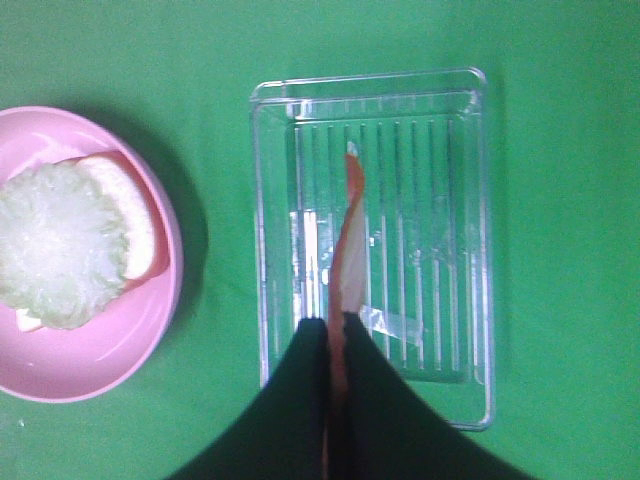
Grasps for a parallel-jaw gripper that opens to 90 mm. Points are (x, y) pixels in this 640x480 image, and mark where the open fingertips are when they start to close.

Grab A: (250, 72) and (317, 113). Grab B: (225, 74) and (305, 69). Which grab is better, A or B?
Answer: A

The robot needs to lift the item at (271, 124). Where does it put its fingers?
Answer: [[222, 119], [336, 102]]

